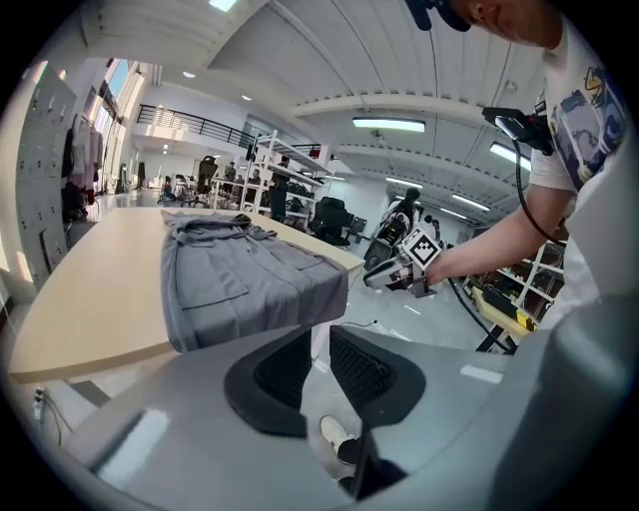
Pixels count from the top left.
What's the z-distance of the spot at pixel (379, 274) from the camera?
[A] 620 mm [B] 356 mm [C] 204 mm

B

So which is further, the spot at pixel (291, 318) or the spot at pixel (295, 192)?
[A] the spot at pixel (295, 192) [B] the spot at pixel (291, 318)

A

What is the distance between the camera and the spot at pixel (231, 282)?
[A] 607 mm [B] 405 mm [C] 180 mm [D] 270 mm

D

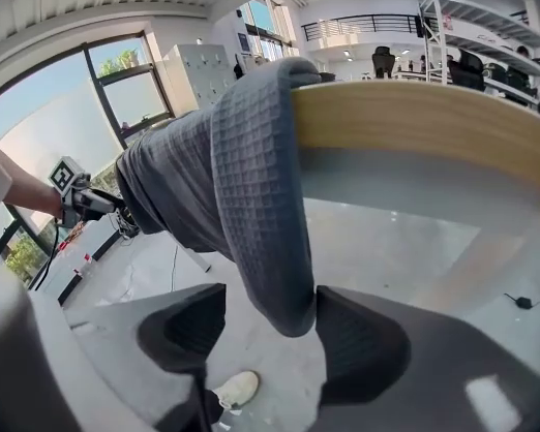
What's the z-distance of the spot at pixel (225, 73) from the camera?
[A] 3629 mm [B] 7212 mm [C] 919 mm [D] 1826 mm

D

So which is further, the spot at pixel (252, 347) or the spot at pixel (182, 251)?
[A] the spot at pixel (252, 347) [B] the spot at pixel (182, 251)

B

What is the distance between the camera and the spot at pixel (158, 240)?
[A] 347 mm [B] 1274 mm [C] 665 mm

B

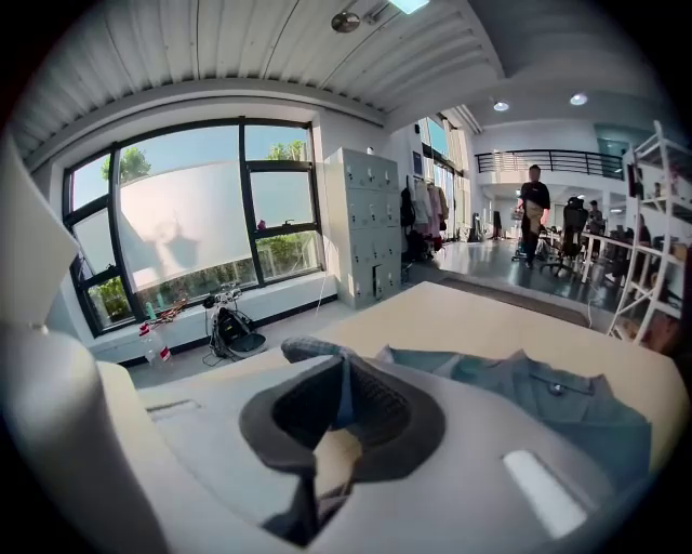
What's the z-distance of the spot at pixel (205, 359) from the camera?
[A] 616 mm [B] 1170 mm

B

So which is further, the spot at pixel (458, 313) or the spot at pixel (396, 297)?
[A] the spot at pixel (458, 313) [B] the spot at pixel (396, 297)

B

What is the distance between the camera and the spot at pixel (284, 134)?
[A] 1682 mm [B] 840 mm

A

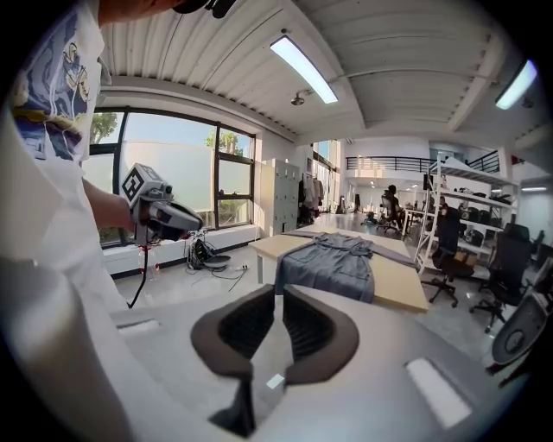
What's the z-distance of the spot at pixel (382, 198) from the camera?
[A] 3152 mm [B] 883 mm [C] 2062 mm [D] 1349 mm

A

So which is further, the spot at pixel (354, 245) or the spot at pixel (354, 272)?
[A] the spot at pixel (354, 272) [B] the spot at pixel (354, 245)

B

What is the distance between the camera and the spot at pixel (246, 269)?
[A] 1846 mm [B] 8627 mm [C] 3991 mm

A

